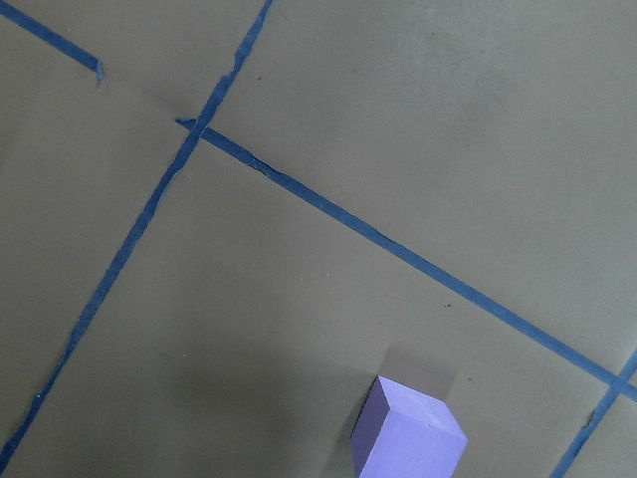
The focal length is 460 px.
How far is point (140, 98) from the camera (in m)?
0.353
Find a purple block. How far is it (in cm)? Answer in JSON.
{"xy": [408, 435], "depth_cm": 31.6}
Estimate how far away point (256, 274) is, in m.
0.366
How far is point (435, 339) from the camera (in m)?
0.373
